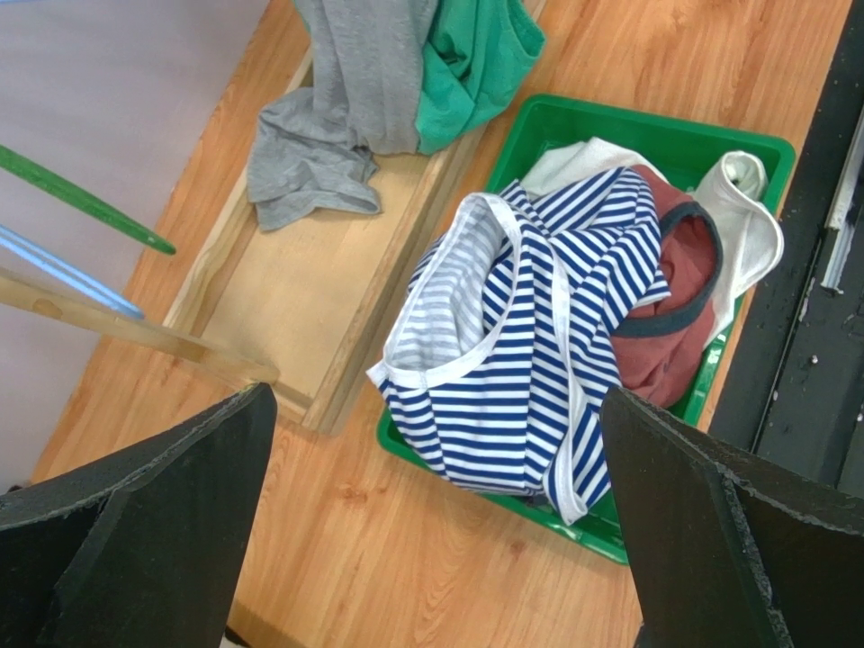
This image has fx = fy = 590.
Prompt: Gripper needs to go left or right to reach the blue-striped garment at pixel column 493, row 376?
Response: right

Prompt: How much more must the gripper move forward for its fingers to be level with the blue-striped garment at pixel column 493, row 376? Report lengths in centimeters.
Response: 14.5

